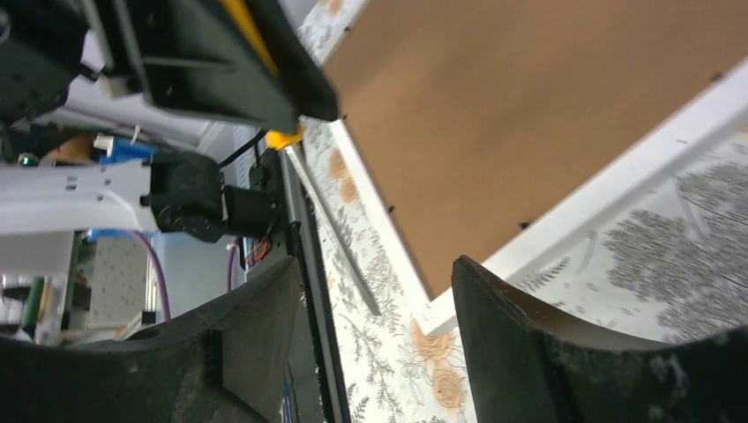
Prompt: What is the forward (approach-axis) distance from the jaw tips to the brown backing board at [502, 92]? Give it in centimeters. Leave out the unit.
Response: 16.0

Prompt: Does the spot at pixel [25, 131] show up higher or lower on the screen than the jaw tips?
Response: higher

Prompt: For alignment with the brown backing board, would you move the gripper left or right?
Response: right

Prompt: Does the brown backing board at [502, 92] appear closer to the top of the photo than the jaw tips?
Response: yes

